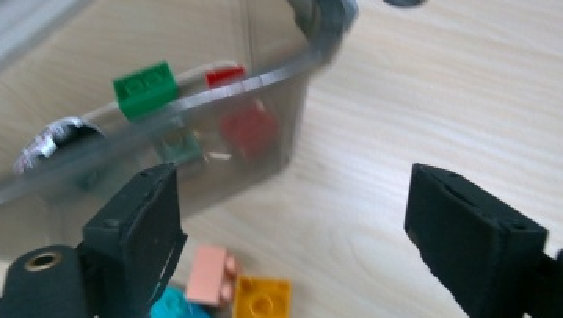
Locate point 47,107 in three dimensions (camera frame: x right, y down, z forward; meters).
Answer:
(-0.213, -0.047, 0.298)

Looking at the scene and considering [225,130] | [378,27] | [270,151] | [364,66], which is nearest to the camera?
[225,130]

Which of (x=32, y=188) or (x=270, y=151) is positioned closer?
(x=32, y=188)

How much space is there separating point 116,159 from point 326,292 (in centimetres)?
15.5

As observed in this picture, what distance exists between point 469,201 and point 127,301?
0.076m

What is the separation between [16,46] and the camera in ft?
1.067

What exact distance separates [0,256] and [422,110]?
0.298 meters

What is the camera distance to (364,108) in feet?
0.928

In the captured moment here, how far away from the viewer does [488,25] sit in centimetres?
32.1

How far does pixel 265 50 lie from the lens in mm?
249

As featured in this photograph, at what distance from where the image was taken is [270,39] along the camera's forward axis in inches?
9.13

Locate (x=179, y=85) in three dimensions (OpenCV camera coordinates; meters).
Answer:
(-0.092, -0.066, 0.302)

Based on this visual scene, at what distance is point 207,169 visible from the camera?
195 millimetres

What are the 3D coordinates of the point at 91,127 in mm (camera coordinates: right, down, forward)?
(-137, -23, 238)

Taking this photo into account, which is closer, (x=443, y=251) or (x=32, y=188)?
(x=443, y=251)

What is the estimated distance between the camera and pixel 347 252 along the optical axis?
0.751 feet

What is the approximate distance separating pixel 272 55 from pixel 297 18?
63mm

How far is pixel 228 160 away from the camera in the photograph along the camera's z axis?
19.8 centimetres

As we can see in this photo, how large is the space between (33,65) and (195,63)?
166 millimetres

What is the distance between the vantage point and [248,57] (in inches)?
11.61

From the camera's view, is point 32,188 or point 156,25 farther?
point 156,25

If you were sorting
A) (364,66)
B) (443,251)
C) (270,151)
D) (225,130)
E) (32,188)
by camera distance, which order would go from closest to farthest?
(443,251) → (32,188) → (225,130) → (270,151) → (364,66)

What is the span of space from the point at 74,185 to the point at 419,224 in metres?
0.137
